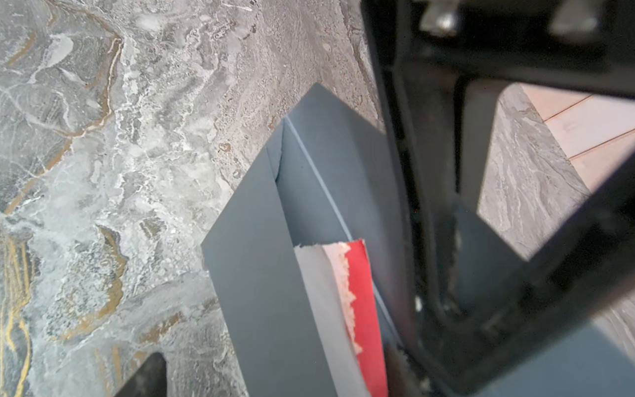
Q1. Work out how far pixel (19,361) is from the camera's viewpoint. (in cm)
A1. Approximately 13.3 cm

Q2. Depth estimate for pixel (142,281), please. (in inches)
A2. Approximately 6.7 in

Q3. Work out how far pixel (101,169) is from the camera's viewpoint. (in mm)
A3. Approximately 179 mm

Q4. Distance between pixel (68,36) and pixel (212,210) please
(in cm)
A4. Approximately 14.4 cm

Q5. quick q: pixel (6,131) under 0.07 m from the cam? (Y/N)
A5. N

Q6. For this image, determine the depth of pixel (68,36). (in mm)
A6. Approximately 198 mm

